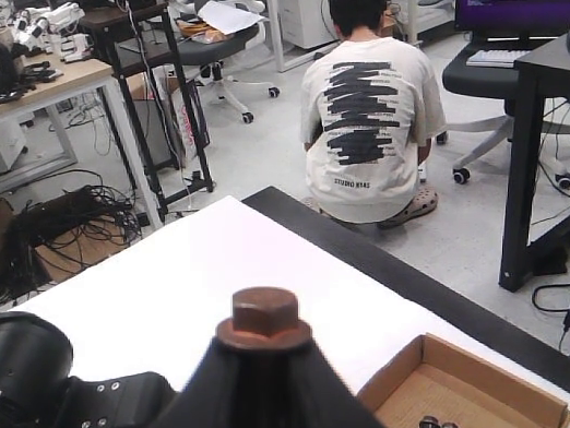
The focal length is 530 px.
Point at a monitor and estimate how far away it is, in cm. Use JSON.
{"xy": [498, 13], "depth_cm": 212.9}
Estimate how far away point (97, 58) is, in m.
1.988
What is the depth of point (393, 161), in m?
1.742
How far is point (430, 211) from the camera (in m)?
2.078
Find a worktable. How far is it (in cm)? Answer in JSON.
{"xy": [363, 299], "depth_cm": 71.5}
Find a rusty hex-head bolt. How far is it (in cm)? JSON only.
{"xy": [265, 323], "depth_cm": 10.2}
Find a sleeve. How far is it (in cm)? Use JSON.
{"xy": [430, 122], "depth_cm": 187.0}
